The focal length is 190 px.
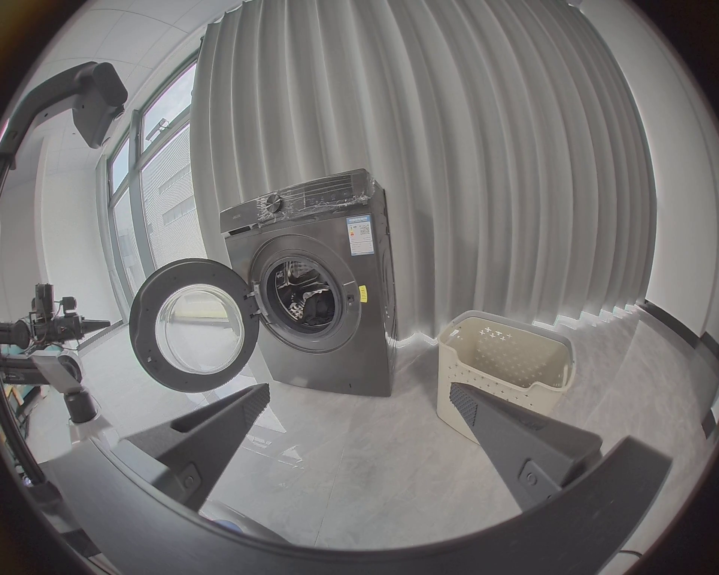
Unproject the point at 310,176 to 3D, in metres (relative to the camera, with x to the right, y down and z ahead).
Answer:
(-0.260, -0.583, 0.921)

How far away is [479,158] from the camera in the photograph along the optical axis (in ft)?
2.319

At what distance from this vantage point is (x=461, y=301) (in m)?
1.010

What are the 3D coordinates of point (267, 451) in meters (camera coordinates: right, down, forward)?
(-0.335, 0.602, 0.535)

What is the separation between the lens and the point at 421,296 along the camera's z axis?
104.3cm

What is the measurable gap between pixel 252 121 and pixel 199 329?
182.7 cm

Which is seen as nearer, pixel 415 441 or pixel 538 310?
pixel 415 441

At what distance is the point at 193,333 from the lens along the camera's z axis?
147.0cm

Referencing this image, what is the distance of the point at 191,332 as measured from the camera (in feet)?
4.933

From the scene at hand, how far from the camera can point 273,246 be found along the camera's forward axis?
62.0 cm

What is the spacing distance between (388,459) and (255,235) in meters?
0.873

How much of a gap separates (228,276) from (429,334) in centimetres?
104.7

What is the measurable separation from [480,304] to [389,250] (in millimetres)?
602

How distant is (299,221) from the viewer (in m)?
0.559

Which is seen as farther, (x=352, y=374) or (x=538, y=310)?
(x=538, y=310)

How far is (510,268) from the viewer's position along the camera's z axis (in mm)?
840

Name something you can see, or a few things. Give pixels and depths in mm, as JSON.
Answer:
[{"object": "machine", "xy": [314, 292], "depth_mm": 838}]

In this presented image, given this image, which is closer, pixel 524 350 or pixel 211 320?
pixel 524 350
